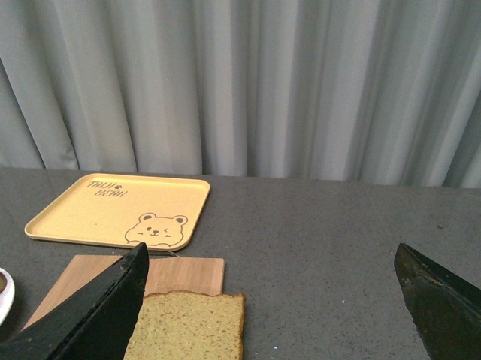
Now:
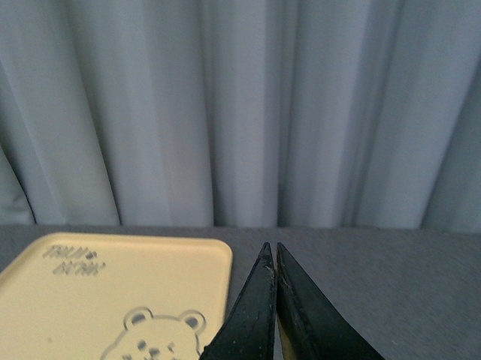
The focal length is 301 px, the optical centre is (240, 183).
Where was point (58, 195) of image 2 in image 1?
[96, 148]
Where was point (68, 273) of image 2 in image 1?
[103, 195]
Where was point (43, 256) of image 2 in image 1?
[87, 187]
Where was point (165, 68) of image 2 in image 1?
[168, 64]
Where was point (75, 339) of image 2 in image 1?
[111, 224]
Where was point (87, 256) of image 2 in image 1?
[115, 187]
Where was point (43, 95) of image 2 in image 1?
[92, 80]
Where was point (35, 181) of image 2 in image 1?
[81, 139]
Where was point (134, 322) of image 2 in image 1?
[144, 218]
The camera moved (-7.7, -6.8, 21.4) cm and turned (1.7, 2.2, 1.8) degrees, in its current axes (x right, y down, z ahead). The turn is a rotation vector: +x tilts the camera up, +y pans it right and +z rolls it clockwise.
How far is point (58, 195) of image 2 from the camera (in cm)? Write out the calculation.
Same point in image 1: (96, 148)
Lens distortion: small
With the camera's turn undone = (96, 148) rotated by (-1.7, -2.2, -1.8) degrees = (81, 161)
Shift in y = 161 − 195 = -34 px
Pixels from centre = 161 − 183 = -22 px
Depth = (focal length × move down − pixels from centre × move ahead) / shift = (301 × (-6.8) − (-22) × 21.4) / (-34) = (-2046.8 − (-470.8)) / (-34) = -1576 / (-34) = 46.4 cm
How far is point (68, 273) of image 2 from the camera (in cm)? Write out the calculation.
Same point in image 1: (103, 195)
Lens distortion: small
With the camera's turn undone = (103, 195) rotated by (-1.7, -2.2, -1.8) degrees = (89, 209)
Shift in y = 209 − 273 = -64 px
Pixels from centre = 209 − 183 = 26 px
Depth = (focal length × move down − pixels from centre × move ahead) / shift = (301 × (-6.8) − 26 × 21.4) / (-64) = (-2046.8 − 556.4) / (-64) = -2603.2 / (-64) = 40.7 cm
